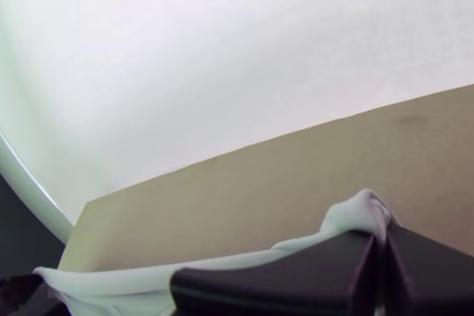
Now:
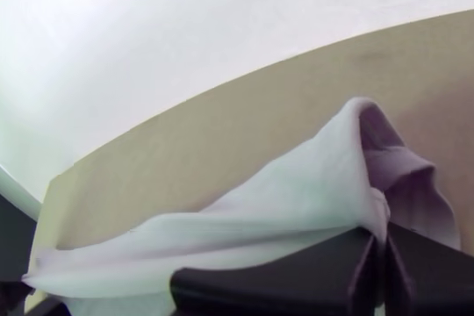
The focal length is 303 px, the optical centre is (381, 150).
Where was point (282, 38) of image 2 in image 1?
[331, 100]
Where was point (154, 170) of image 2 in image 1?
[209, 206]
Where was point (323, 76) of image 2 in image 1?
[370, 136]
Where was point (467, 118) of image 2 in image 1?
out of view
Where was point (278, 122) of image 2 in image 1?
[333, 172]
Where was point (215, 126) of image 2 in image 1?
[272, 173]
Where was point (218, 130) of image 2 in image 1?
[274, 176]
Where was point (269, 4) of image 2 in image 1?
[321, 70]
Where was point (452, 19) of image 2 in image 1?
out of view
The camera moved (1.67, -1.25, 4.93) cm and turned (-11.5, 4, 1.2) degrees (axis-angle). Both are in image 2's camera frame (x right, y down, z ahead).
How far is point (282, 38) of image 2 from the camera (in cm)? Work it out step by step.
Match in image 1: (331, 100)
Lens distortion: too large to triangulate
Depth ≈ 29.7 cm
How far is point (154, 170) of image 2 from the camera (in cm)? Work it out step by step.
Match in image 1: (209, 206)
Lens distortion: too large to triangulate
Depth ≈ 25.3 cm
